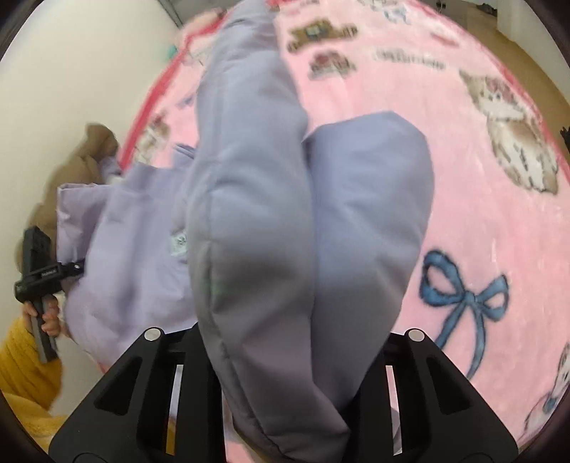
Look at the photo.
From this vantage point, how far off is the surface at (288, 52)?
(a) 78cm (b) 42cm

b

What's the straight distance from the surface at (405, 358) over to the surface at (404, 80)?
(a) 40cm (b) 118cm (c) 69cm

a

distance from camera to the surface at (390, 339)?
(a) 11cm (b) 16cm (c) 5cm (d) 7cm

d

